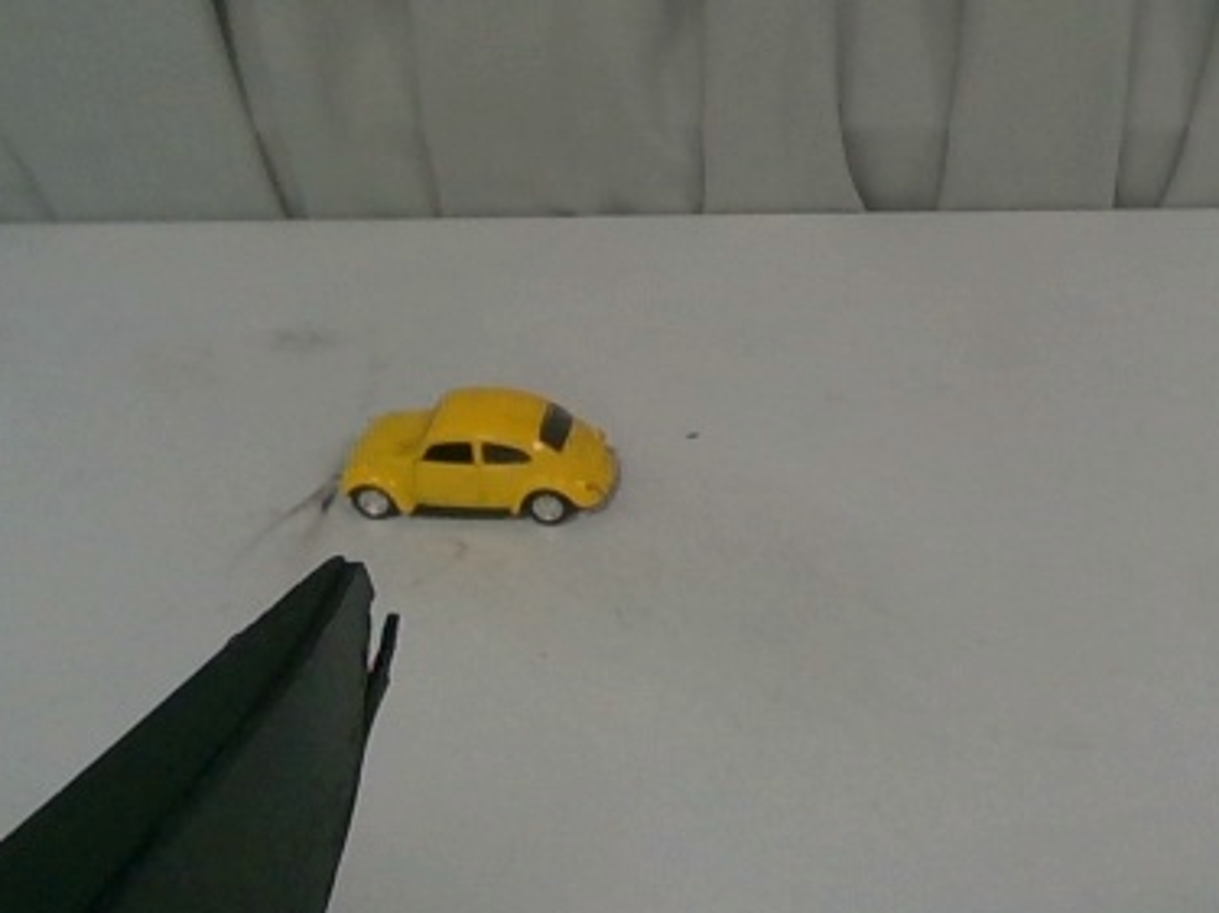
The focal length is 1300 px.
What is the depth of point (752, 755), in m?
0.398
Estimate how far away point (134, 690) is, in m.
0.422
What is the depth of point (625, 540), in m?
0.482
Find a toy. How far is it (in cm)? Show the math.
Pixel: (495, 453)
Edge pixels: (357, 450), (617, 459)
Size in pixels = sqrt((617 - 357)**2 + (459 - 450)**2) = 260 px
True size ~ 9.7 cm
Distance from the camera = focal length * true size / size in pixels = 1300 * 9.7 / 260 = 48.5 cm
